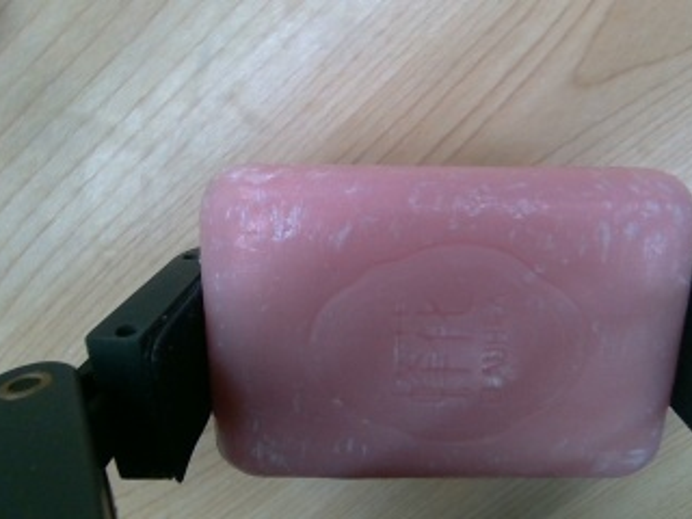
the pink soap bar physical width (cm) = 4.6
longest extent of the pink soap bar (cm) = 7.0
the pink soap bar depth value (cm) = 6.5
